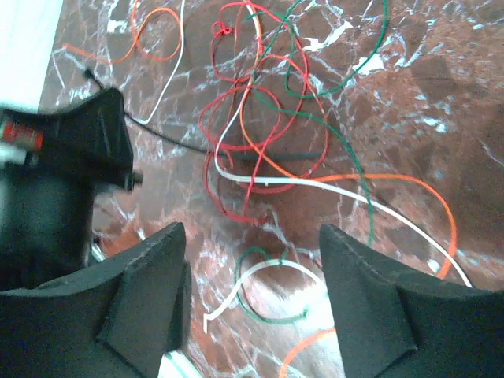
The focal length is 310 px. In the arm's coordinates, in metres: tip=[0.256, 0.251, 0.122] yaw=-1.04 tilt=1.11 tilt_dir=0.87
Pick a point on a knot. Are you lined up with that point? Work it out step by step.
Knot: at (223, 31)
Going straight down, the gripper lands at: (327, 229)
Offset right in the image ~ -0.096 m
Offset up in the image ~ 0.199 m
Image right, in the arm's axes = (cos(yaw), sin(yaw)) = (cos(-1.04), sin(-1.04)) = (0.506, -0.862)
Image up, in the arm's axes = (-sin(yaw), cos(yaw)) = (0.862, 0.506)
Move = offset right * image right + offset up * image up = -0.096 * (0.506, -0.862) + 0.199 * (0.862, 0.506) = (0.123, 0.183) m
New position = tip + move = (0.256, 0.251) + (0.123, 0.183) = (0.379, 0.434) m
Length of the move = sqrt(0.123**2 + 0.183**2) = 0.220 m
Lined up (within 0.02 m)? 0.220 >= 0.02, so no
